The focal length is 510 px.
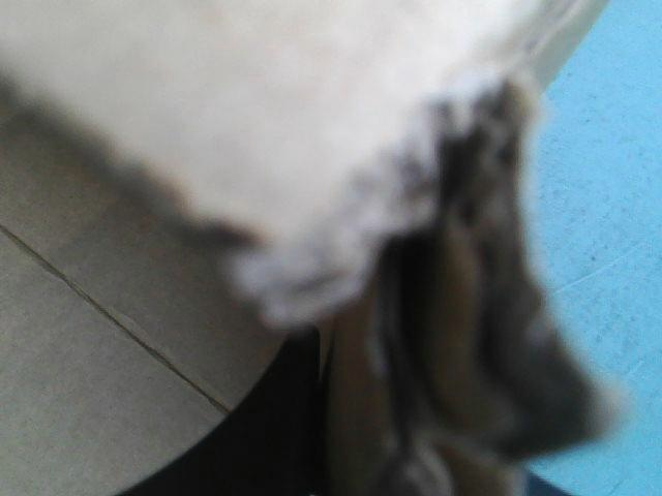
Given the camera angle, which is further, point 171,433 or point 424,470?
point 171,433

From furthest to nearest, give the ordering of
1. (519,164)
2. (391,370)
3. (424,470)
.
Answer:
(519,164) > (391,370) > (424,470)

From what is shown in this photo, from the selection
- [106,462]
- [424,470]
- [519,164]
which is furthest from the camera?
[519,164]

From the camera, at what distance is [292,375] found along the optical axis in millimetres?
92

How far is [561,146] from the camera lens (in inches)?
10.58

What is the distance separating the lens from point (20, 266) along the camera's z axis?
21.6 cm

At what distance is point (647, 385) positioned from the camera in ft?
0.735

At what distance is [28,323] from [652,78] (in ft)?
1.114

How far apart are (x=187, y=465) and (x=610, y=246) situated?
24.0cm

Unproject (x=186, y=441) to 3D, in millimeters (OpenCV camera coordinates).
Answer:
(-55, 84, 197)

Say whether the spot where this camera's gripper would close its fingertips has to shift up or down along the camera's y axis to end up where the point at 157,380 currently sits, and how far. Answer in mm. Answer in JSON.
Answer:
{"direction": "down", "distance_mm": 30}

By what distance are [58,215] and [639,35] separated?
33.0cm

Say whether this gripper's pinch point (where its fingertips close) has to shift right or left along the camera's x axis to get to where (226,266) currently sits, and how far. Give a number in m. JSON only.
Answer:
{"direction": "left", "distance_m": 0.047}

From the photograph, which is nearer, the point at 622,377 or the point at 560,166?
the point at 622,377

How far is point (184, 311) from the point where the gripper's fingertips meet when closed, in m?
0.112

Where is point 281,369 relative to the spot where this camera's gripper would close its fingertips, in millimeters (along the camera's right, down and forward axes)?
(-10, -5, -27)

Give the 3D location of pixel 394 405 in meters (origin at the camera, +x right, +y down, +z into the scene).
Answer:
(0.010, 0.029, 0.083)

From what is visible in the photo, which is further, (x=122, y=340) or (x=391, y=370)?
(x=122, y=340)

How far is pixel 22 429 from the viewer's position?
0.193 metres

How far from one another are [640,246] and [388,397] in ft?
0.717

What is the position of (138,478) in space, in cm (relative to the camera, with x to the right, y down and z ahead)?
(-7.1, 9.5, 19.1)

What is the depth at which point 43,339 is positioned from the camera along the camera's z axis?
20.6 centimetres

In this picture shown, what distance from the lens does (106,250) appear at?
222 mm

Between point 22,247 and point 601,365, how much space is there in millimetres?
255

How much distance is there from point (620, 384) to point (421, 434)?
191 millimetres

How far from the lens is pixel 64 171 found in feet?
0.767

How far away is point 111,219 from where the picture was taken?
8.95 inches
